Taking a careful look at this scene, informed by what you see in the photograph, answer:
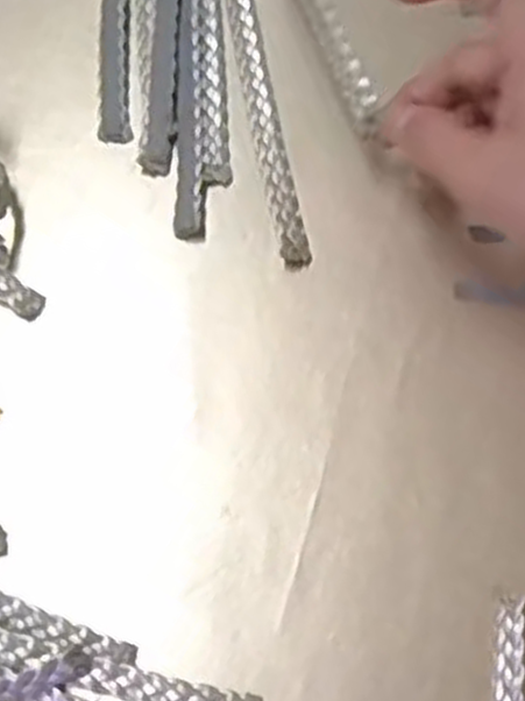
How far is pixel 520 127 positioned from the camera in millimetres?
332

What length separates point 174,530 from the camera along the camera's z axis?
13.86 inches

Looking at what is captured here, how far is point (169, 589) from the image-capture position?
1.122ft

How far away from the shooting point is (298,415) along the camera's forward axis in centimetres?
36.9

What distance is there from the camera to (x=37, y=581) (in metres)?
0.344

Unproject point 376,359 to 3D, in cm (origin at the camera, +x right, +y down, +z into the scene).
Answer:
(4.6, 0.5, 37.7)

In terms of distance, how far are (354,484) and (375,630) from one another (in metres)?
0.057

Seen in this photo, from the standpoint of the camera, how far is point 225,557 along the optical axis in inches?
13.66

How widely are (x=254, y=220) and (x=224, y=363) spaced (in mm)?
64

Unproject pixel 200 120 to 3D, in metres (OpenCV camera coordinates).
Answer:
(-0.027, -0.098, 0.419)

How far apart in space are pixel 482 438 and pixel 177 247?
0.491 feet

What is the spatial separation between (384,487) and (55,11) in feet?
0.876

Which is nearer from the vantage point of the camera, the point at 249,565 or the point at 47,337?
the point at 249,565

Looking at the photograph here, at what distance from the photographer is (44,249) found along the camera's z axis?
0.402 m

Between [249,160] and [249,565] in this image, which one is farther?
[249,160]

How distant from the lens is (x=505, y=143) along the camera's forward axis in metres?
0.336

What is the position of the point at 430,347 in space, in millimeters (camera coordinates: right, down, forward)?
(68, 0, 377)

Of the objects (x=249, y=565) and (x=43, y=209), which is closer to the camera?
(x=249, y=565)

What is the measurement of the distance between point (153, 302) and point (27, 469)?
86 mm

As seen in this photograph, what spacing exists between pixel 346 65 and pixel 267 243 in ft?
0.265

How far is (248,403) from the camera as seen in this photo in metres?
0.371
